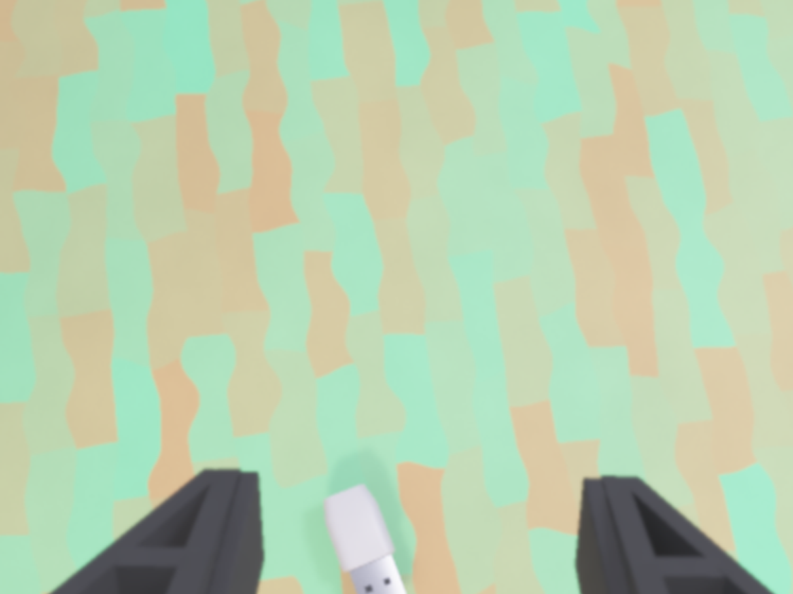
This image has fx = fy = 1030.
Align with the plug: left or right? Tell me briefly.
My answer: left.
Quick one: in the hand's frame, is the plug up or down from the tool line, and how far? (in centimeters) Tell me briefly.
Just 10.6 centimeters down.
How far the fingers are from point <407, 169>? (in centimeters) Tell me briefly.
About 21.0 centimeters from point <407, 169>.
Is point <315, 415> positioned to the left or right of the gripper in this frame? Tell me briefly.
Easy: left.
